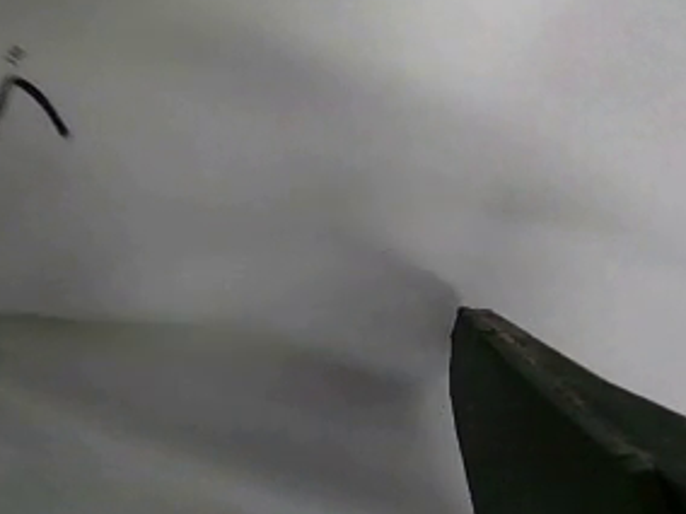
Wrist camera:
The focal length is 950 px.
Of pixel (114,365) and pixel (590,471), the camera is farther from pixel (114,365).
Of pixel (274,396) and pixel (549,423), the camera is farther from pixel (274,396).
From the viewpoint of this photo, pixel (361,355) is 15.9 cm away.
